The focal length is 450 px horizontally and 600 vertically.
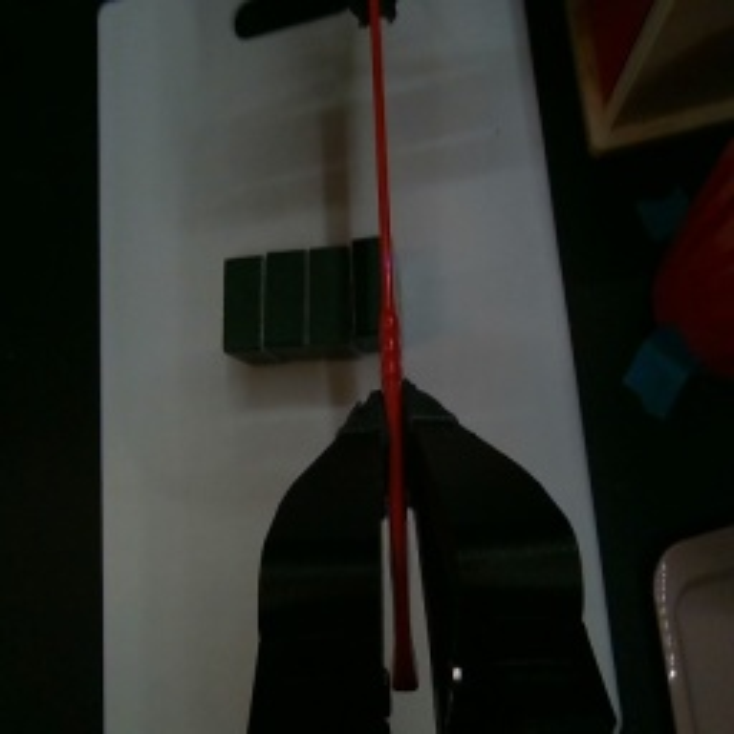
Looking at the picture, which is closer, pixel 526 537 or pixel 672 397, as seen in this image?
pixel 526 537

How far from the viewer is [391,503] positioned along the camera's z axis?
109 mm

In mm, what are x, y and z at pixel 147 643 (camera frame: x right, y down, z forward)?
(-128, 119, 256)

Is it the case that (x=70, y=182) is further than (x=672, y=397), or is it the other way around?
(x=70, y=182)

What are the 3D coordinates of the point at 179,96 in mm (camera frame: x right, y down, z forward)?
(-129, -138, 301)

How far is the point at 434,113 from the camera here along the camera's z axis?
0.887ft

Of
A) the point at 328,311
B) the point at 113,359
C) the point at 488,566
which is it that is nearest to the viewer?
the point at 488,566

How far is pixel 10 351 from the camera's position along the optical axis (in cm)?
29.6

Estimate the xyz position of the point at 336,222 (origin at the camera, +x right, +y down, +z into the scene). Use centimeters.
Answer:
(-2.0, -6.6, 27.1)

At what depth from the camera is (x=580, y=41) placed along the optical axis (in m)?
0.25

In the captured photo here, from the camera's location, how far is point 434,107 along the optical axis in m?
0.27

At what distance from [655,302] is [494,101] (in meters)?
0.12

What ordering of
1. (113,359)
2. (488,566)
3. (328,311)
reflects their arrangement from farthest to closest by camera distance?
1. (113,359)
2. (328,311)
3. (488,566)

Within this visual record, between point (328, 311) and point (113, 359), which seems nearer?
point (328, 311)

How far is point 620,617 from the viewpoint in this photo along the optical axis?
0.22 metres

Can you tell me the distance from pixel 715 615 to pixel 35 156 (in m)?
0.46

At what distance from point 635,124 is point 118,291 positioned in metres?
0.32

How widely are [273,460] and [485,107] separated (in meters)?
0.20

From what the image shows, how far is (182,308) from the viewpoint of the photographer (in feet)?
0.92

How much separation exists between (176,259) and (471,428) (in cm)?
19.9

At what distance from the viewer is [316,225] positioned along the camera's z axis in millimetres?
272

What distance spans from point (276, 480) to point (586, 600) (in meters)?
0.17

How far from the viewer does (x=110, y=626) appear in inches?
10.26
